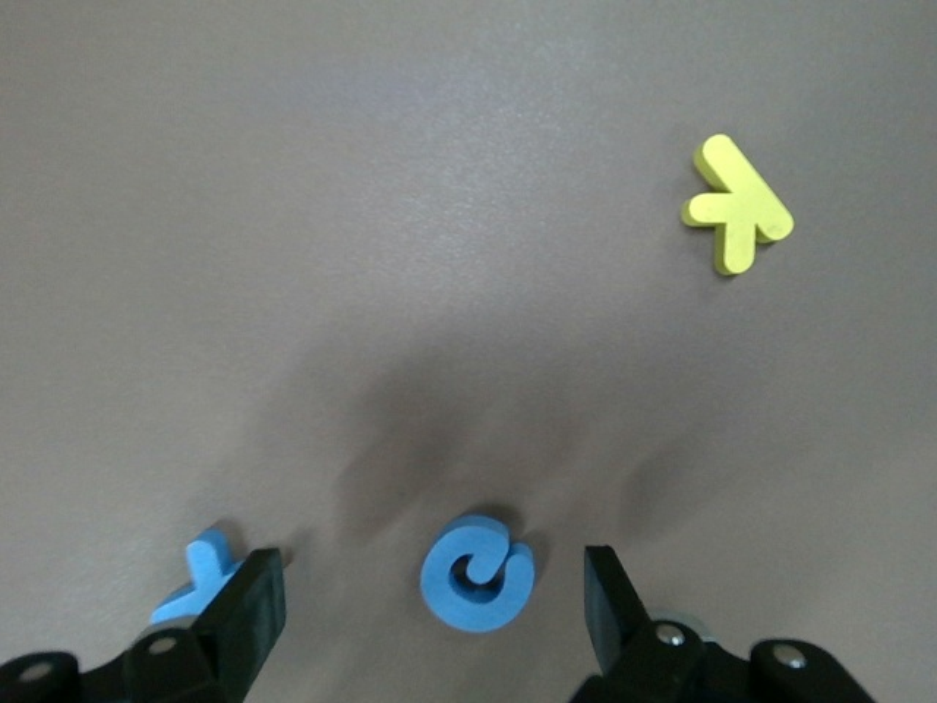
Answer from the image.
Estimate the real-world distance between the blue letter located at (476,570) and the yellow letter located at (737,220). (Unit: millimetres)

120mm

how wide the blue letter located at (476,570) is (millimetres)?

31mm

Guess how far the blue letter located at (476,570) is from the lens. (Unit: millimetres)

160mm

How much distance separates the camera from the yellow letter located at (737,220) (millimetres)?

152mm

